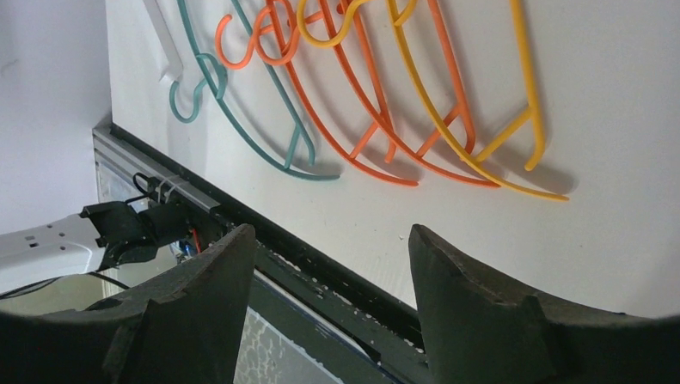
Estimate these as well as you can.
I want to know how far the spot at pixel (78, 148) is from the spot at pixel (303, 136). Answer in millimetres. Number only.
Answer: 571
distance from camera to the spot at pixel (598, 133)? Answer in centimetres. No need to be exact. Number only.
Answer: 26
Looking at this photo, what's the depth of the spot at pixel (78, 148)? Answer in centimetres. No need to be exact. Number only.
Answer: 72
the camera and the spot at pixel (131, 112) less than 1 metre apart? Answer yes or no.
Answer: yes
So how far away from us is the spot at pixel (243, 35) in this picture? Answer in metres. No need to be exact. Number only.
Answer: 0.43
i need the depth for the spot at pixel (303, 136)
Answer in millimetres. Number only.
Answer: 404
